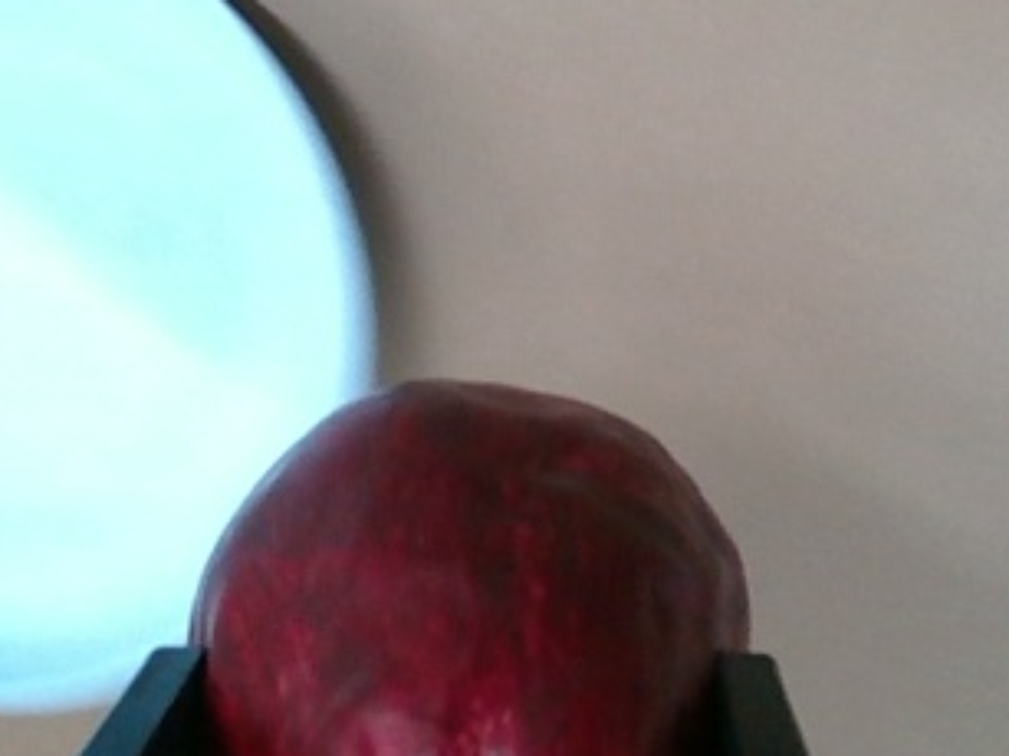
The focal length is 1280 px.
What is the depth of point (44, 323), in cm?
31.6
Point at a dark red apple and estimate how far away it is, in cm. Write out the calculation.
Position in the image: (468, 613)
Opposite edges: (211, 714), (701, 714)
Apparent span = 701 - 211 = 490 px
Physical span ≈ 5.3 cm
Depth = focal length × physical span / apparent span = 1280 × 5.3 / 490 = 13.8 cm
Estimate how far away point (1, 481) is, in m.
0.325
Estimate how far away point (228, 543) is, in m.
0.150
